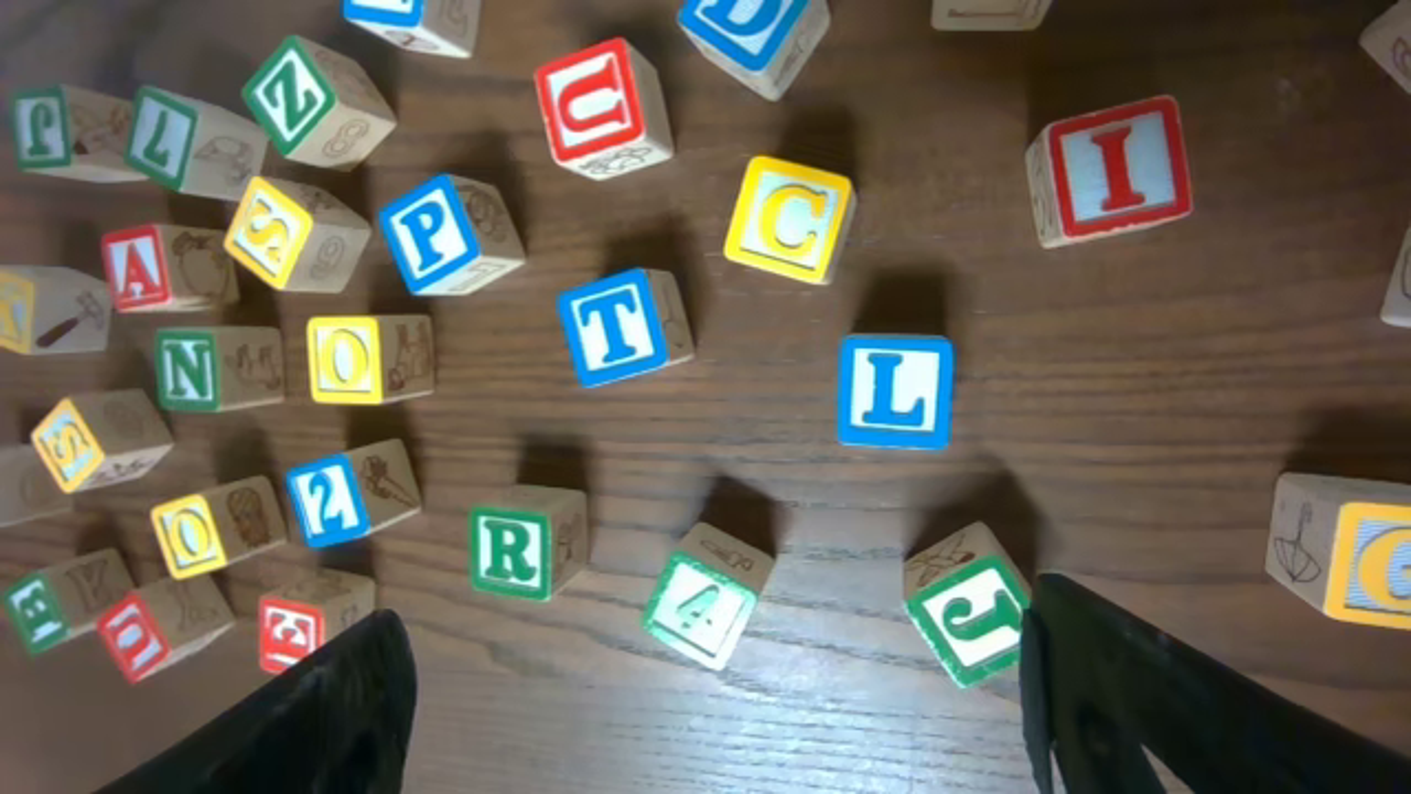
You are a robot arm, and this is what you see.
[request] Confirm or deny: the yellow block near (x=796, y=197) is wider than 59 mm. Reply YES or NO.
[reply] NO
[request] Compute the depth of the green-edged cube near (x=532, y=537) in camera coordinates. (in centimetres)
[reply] 23.2 cm
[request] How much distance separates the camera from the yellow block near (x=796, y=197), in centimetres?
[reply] 19.7 cm
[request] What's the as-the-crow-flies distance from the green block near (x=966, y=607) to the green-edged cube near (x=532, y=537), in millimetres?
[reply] 133 mm
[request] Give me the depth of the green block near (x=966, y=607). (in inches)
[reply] 7.8 in
